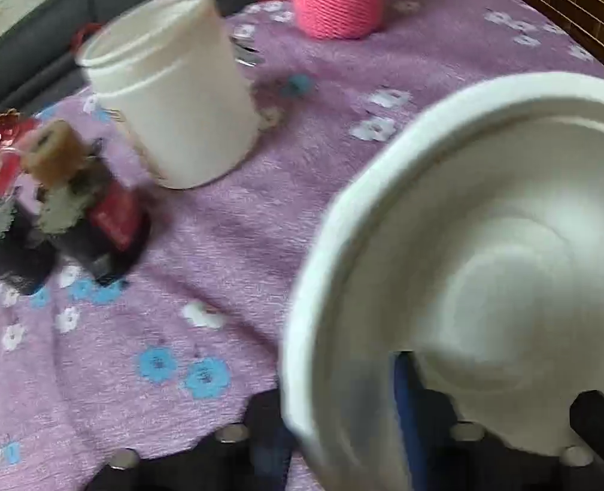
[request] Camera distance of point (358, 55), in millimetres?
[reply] 270 millimetres, roughly.
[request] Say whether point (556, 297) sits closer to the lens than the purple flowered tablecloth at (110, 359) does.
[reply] Yes
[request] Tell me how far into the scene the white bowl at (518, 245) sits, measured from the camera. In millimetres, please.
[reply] 117 millimetres.
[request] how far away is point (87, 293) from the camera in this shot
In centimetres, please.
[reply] Looks like 20.8 centimetres.
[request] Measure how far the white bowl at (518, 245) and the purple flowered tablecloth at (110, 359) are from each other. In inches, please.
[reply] Straight line: 8.1 inches.
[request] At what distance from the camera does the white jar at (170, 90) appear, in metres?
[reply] 0.170 metres.
